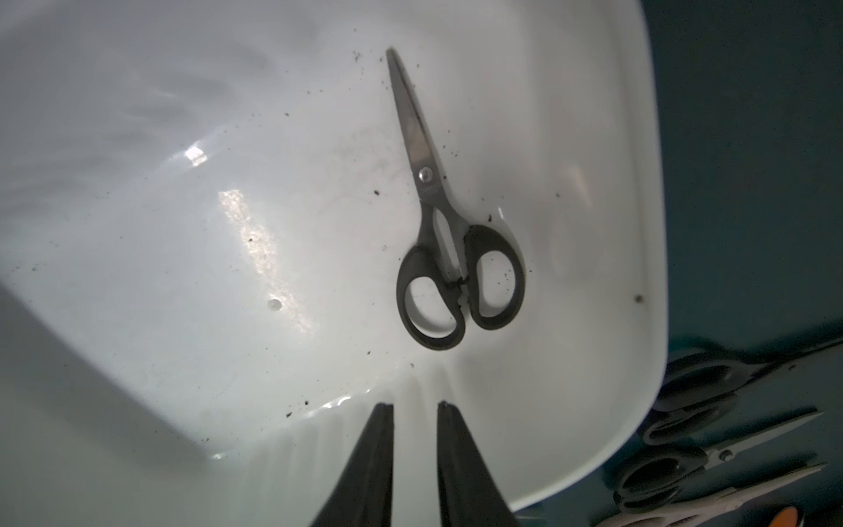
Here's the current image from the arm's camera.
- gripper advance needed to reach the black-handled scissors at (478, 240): 5.4 centimetres.
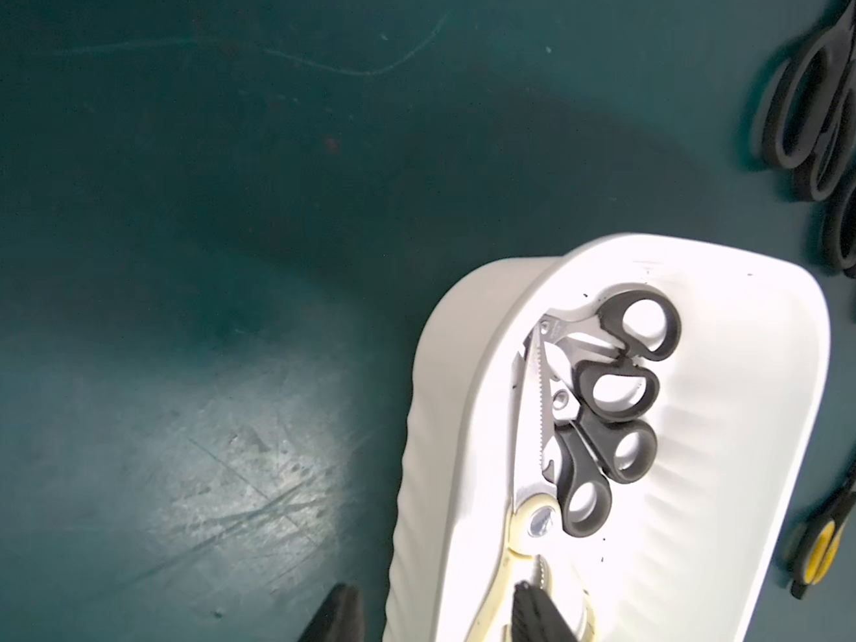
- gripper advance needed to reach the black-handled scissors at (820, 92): 18.3 centimetres.
